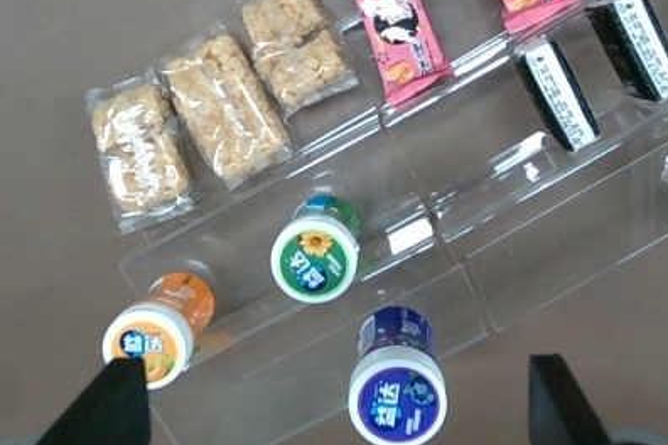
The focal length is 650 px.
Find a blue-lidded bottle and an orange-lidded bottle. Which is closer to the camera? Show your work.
Blue-lidded bottle: pixel (397, 396), depth: about 35.8 cm
Orange-lidded bottle: pixel (156, 339), depth: about 41.9 cm
Comparison: 35.8 < 41.9
Closer to the camera: blue-lidded bottle
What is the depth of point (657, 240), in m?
0.58
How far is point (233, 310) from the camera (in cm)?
58.3
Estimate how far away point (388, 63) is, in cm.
50.0
